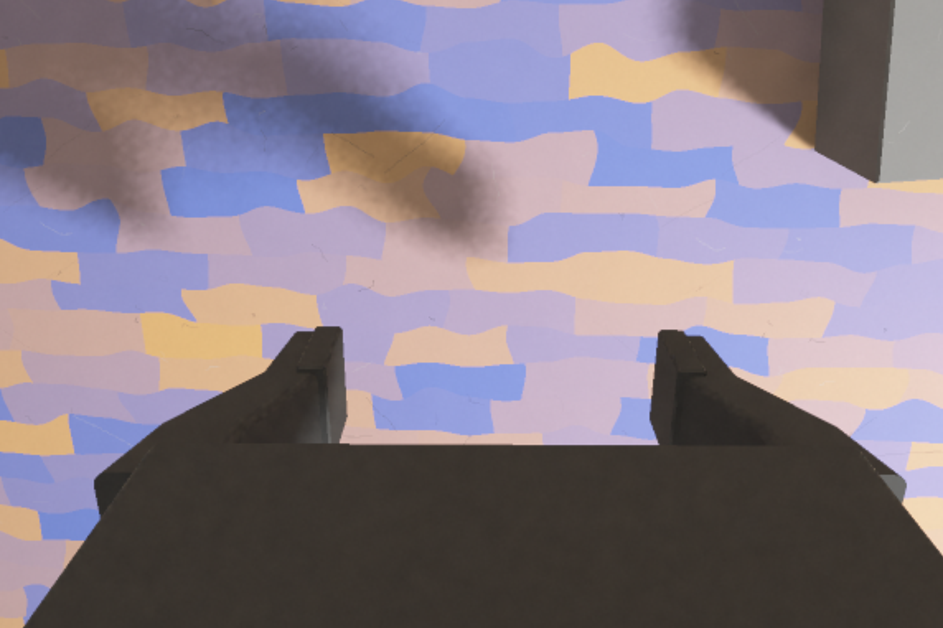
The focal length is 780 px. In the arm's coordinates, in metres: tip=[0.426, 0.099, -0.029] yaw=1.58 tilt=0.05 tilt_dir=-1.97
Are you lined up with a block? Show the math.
Block: pixel (932, 32)
Where the gripper would land: (505, 298)
Gap right in the picture ≈ 0.084 m
Gap up in the picture ≈ 0.074 m
Picture right, in the arm's axes = (cos(yaw), sin(yaw)) = (cos(1.58), sin(1.58)) = (-0.009, 1.000)
Picture up, in the arm's axes = (-sin(yaw), cos(yaw)) = (-1.000, -0.009)
Move = gap right · picture right + gap up · picture up = 0.084 · (-0.009, 1.000) + 0.074 · (-1.000, -0.009) = (-0.075, 0.083) m
Goal = tip + move = (0.426, 0.099) + (-0.075, 0.083) = (0.351, 0.182) m
Length of the move = √((-0.075)² + 0.083²) = 0.112 m
Lined up (within 0.02 m)? 0.112 ≥ 0.02, so no
